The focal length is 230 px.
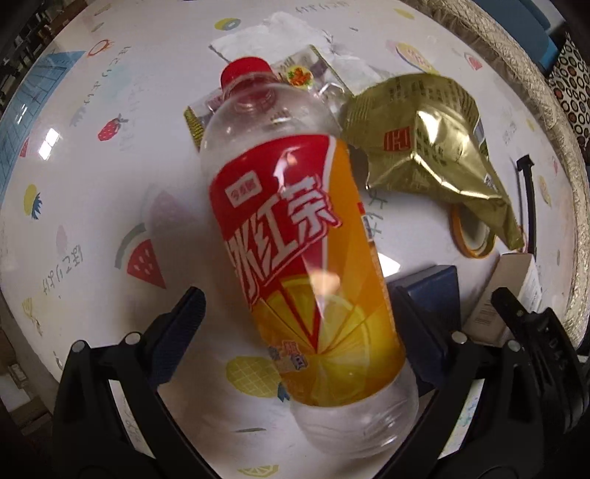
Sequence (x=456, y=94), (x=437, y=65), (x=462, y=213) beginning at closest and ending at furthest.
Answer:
(x=456, y=94), (x=462, y=213), (x=437, y=65)

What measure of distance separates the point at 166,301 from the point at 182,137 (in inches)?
4.16

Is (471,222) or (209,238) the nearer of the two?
(209,238)

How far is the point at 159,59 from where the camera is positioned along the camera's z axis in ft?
0.436

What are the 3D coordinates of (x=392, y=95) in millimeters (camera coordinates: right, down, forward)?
(57, -81, 110)

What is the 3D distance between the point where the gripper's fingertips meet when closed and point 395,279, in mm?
64

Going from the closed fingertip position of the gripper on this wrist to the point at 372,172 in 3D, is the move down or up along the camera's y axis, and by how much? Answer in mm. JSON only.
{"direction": "up", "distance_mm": 61}

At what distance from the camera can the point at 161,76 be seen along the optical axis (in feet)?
0.432

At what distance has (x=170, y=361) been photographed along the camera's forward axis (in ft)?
0.217

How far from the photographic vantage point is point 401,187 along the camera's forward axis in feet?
0.317

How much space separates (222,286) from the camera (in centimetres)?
12.3

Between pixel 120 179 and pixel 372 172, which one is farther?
pixel 120 179

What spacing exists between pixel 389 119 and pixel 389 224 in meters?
0.067

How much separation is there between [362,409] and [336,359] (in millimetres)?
29

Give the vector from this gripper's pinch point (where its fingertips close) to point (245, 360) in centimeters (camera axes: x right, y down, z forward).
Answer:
(-3.1, 4.4, -1.1)

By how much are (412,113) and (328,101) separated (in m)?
0.055

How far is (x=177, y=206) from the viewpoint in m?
0.124

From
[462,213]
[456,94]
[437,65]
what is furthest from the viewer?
[437,65]

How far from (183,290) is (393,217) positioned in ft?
0.455

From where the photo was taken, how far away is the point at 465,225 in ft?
0.472

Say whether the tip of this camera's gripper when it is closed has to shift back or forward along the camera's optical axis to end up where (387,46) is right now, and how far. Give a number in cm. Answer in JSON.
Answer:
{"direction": "forward", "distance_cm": 3.1}

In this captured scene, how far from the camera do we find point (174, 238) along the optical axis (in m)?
0.122

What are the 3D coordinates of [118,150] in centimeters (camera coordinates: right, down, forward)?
(-13.2, -5.9, 12.2)

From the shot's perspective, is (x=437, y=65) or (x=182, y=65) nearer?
(x=182, y=65)

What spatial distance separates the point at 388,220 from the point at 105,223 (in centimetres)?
19.4

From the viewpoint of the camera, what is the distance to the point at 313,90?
0.394ft

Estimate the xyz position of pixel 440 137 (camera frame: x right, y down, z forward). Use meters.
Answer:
(0.075, -0.048, 0.094)
